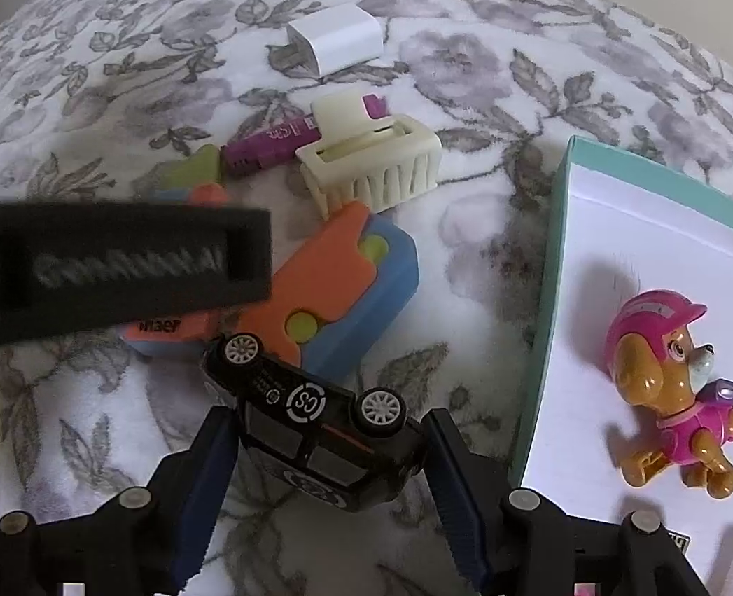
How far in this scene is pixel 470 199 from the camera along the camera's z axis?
7.02 inches

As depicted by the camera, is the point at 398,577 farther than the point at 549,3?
No

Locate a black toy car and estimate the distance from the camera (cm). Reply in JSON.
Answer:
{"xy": [317, 426], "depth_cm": 10.0}

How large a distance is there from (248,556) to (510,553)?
0.316 feet

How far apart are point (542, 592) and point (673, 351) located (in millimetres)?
96

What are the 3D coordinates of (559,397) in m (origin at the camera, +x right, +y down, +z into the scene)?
(0.069, 0.035, 0.139)

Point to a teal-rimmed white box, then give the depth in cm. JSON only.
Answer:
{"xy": [548, 300], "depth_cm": 13.5}

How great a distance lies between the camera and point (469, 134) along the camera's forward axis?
19.4 centimetres

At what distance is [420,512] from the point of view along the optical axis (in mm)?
128

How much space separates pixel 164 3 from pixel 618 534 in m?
0.45

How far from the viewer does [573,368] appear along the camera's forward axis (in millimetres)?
143

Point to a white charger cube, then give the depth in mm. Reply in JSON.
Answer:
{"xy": [334, 40], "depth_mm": 200}

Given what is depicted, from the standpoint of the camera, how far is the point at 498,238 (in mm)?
170

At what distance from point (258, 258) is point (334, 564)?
104mm

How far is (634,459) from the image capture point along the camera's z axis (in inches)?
4.57

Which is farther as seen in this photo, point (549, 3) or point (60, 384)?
point (549, 3)

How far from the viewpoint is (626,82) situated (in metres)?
0.21

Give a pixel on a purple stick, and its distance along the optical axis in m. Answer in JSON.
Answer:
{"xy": [271, 146], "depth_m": 0.184}

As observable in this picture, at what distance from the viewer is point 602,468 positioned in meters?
0.13

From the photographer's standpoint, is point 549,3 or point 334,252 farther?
point 549,3

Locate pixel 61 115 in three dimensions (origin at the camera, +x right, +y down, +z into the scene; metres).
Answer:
(-0.215, -0.133, 0.232)
